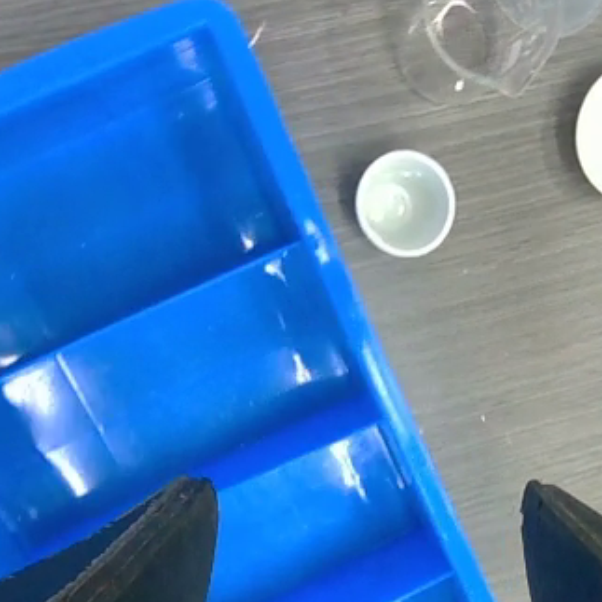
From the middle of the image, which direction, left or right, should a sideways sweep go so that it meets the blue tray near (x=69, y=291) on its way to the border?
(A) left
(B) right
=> A
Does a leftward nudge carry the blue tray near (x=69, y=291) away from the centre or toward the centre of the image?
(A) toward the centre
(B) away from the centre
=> B
